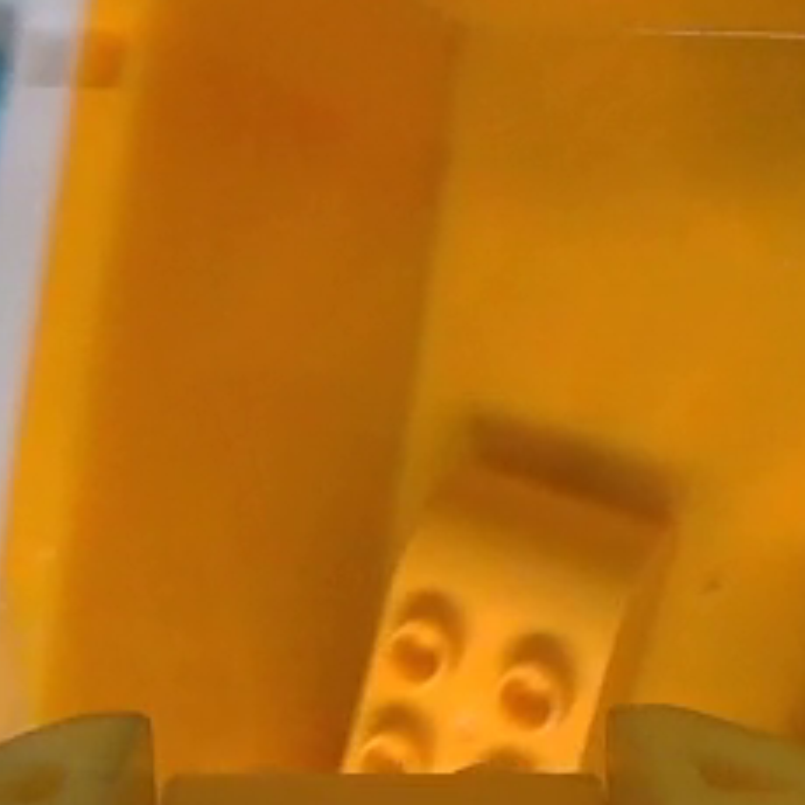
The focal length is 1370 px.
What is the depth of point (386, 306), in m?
0.201
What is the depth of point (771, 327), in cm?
18.9
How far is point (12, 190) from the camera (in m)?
0.157
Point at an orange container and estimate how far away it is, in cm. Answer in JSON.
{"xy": [285, 295], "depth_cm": 17.9}
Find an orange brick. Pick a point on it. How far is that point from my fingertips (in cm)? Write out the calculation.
Where the fingertips would meet: at (377, 775), depth ≈ 9.3 cm
Orange brick: at (498, 624), depth ≈ 18.1 cm
Forward = object depth - fingertip depth = 18.1 - 9.3 = 8.8 cm
Right of the fingertips ≈ 1.7 cm
Down from the fingertips ≈ 1.3 cm
Straight-line distance = √(forward² + right² + down²) = √(8.8² + 1.7² + 1.3²) = 9.1 cm
